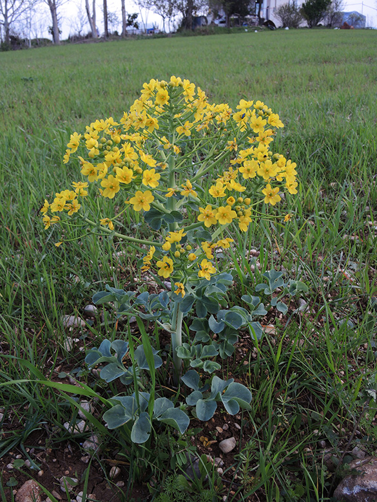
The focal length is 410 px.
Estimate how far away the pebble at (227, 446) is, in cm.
56.0
